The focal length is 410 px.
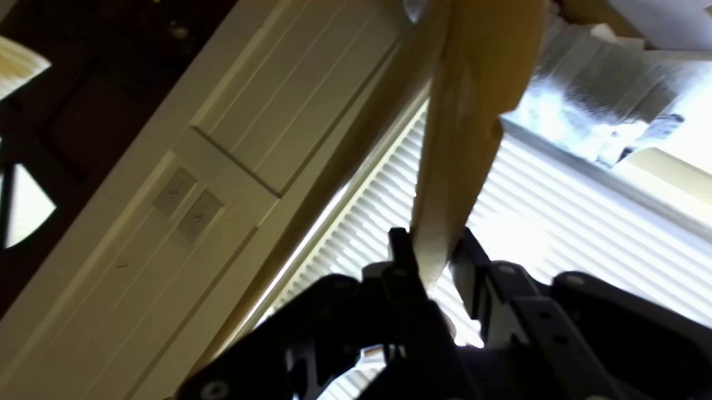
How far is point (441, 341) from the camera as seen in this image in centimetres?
8.8

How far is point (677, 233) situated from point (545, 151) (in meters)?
0.231

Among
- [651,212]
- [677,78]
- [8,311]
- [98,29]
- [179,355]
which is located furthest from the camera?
[98,29]

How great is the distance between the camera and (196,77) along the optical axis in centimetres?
96.5

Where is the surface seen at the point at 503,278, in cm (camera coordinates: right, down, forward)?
(4.4, 2.3, 12.3)

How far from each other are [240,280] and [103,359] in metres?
0.370

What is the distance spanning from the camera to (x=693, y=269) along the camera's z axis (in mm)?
614

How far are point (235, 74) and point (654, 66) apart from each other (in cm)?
78.8

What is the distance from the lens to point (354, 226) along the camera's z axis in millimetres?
801

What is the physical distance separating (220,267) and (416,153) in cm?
46.6

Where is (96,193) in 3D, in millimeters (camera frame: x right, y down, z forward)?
(-639, -23, 997)

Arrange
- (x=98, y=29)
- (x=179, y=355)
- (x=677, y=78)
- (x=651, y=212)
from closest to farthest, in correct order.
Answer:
(x=677, y=78) < (x=651, y=212) < (x=179, y=355) < (x=98, y=29)

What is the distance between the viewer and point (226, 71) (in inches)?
36.93

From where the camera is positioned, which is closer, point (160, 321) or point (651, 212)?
point (651, 212)

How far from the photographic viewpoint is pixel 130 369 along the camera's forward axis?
86.5 cm

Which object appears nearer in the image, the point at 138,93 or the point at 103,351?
the point at 103,351

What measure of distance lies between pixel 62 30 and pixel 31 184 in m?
0.476

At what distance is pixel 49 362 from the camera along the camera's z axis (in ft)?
3.100

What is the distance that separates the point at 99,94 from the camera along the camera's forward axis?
3.768 feet

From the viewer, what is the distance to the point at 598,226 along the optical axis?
675 millimetres

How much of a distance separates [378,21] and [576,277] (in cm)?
82.6

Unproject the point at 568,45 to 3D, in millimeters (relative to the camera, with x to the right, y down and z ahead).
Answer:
(257, -193, 500)
